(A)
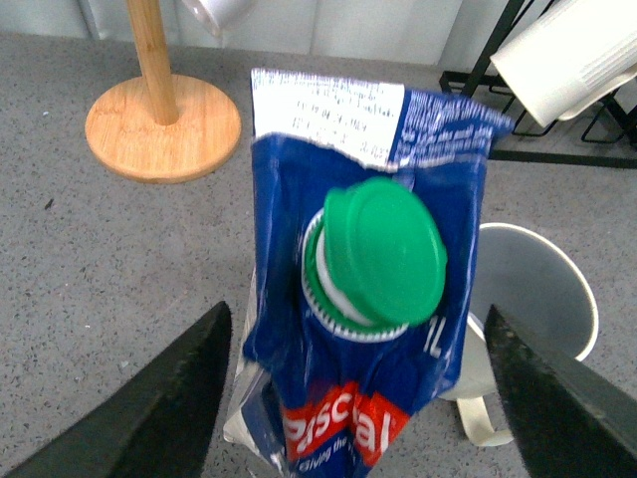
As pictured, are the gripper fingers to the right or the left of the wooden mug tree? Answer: right
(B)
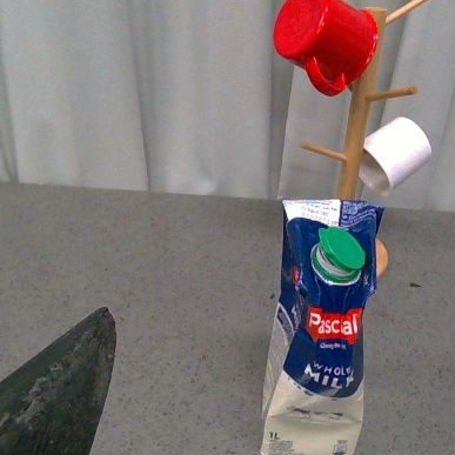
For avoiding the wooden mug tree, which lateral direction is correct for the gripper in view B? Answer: left
